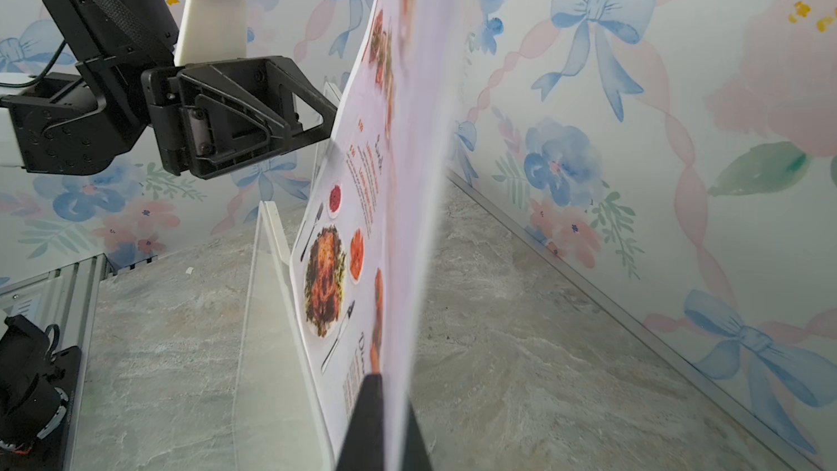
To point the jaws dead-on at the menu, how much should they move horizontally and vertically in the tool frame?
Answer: 0.014 metres left / 0.000 metres up
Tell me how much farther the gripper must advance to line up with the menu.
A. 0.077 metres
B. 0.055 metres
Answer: B
